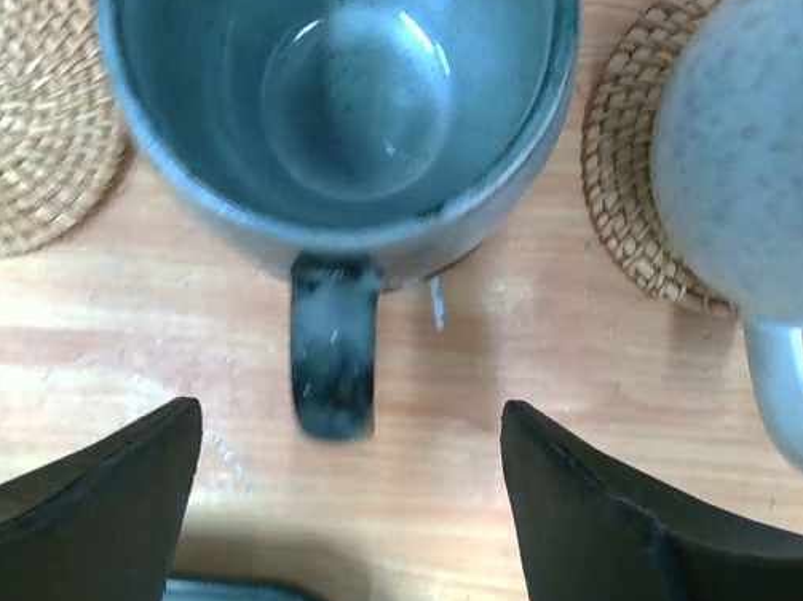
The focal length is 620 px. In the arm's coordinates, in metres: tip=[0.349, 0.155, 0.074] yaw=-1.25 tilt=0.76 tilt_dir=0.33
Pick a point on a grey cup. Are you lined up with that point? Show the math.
Grey cup: pixel (332, 85)
Spot straight below the gripper: (348, 416)
Offset right in the image ≈ -0.007 m
Offset up in the image ≈ 0.090 m
Image right, in the arm's axes = (cos(yaw), sin(yaw)) = (cos(-1.25), sin(-1.25)) = (0.315, -0.949)
Image up, in the arm's axes = (-sin(yaw), cos(yaw)) = (0.949, 0.315)
Move = offset right * image right + offset up * image up = -0.007 * (0.315, -0.949) + 0.090 * (0.949, 0.315) = (0.083, 0.035) m
Target = tip + move = (0.349, 0.155) + (0.083, 0.035) = (0.432, 0.190) m
Length of the move = sqrt(0.083^2 + 0.035^2) = 0.090 m
Lined up (within 0.02 m)? 0.090 >= 0.02, so no
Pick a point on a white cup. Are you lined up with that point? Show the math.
White cup: pixel (779, 164)
Spot straight below the gripper: (348, 416)
Offset right in the image ≈ 0.085 m
Offset up in the image ≈ 0.056 m
Image right, in the arm's axes = (cos(yaw), sin(yaw)) = (cos(-1.25), sin(-1.25)) = (0.315, -0.949)
Image up, in the arm's axes = (-sin(yaw), cos(yaw)) = (0.949, 0.315)
Move = offset right * image right + offset up * image up = 0.085 * (0.315, -0.949) + 0.056 * (0.949, 0.315) = (0.080, -0.063) m
Target = tip + move = (0.349, 0.155) + (0.080, -0.063) = (0.429, 0.092) m
Length of the move = sqrt(0.080^2 + (-0.063)^2) = 0.102 m
Lined up (within 0.02 m)? 0.102 >= 0.02, so no
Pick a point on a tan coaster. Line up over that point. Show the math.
Tan coaster: pixel (636, 196)
Spot straight below the gripper: (348, 416)
Offset right in the image ≈ 0.087 m
Offset up in the image ≈ 0.058 m
Image right, in the arm's axes = (cos(yaw), sin(yaw)) = (cos(-1.25), sin(-1.25)) = (0.315, -0.949)
Image up, in the arm's axes = (-sin(yaw), cos(yaw)) = (0.949, 0.315)
Move = offset right * image right + offset up * image up = 0.087 * (0.315, -0.949) + 0.058 * (0.949, 0.315) = (0.082, -0.064) m
Target = tip + move = (0.349, 0.155) + (0.082, -0.064) = (0.431, 0.091) m
Length of the move = sqrt(0.082^2 + (-0.064)^2) = 0.104 m
Lined up before moving (within 0.02 m)? 0.104 >= 0.02, so no
